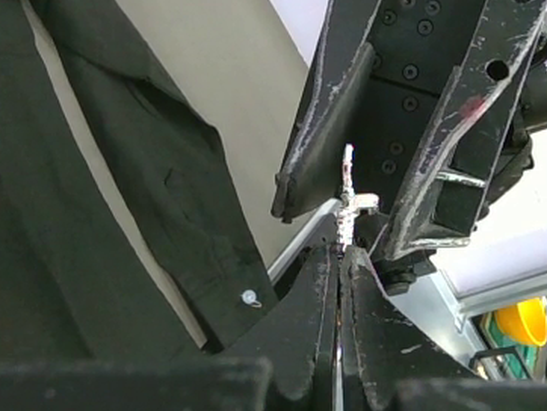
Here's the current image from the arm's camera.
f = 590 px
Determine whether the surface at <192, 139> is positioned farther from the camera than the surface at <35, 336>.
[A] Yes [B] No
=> [A]
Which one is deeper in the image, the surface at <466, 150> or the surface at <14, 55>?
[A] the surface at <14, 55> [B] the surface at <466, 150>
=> [A]
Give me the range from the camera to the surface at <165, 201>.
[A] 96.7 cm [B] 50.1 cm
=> [B]
